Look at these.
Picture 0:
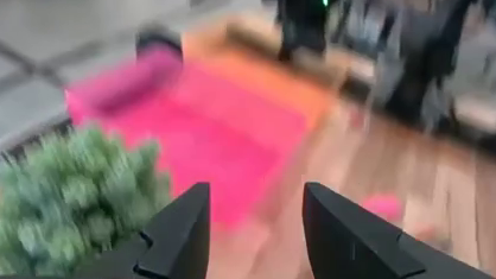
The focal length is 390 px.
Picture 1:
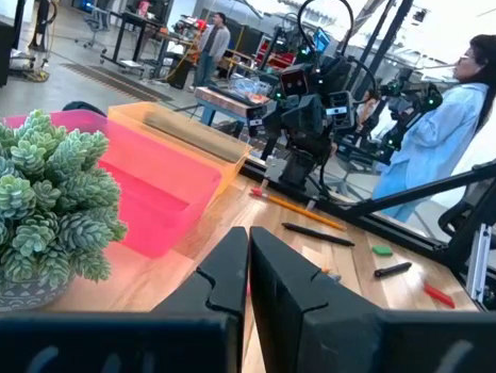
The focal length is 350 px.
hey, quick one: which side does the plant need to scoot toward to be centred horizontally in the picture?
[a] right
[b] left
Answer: a
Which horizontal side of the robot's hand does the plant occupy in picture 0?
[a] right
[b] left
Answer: b
